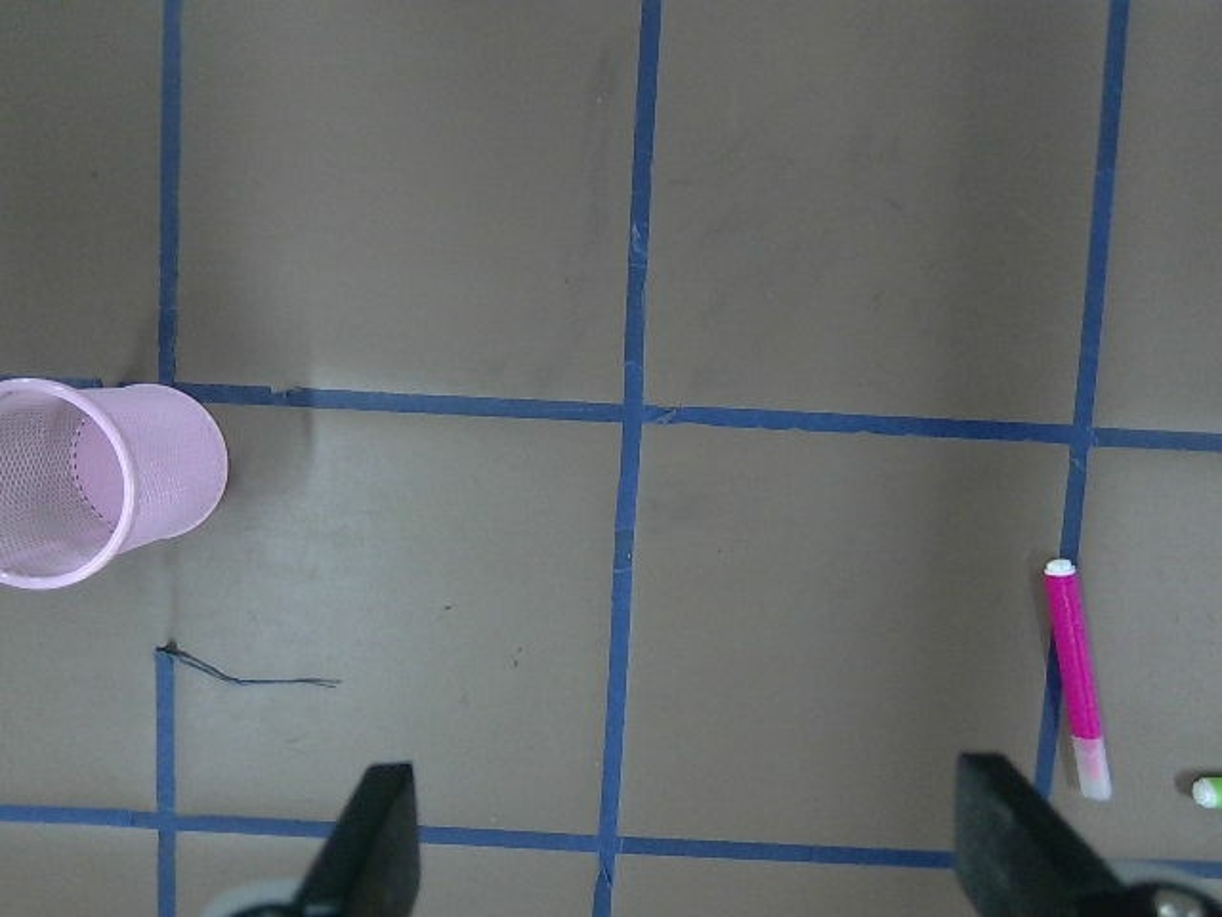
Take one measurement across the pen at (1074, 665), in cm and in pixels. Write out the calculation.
Actual span: about 14.0 cm
Endpoints: (1057, 558), (1097, 800)
Apparent span = sqrt((1097 - 1057)^2 + (800 - 558)^2) = 245 px
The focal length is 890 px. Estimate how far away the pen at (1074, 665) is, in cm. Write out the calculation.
Distance from the camera = focal length * actual span / apparent span = 890 * 14.0 / 245 = 50.9 cm
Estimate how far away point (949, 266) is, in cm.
46.2
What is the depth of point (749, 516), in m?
0.476
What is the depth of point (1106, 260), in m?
0.461
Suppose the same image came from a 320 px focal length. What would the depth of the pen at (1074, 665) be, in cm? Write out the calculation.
Distance from the camera = focal length * actual span / apparent span = 320 * 14.0 / 245 = 18.3 cm
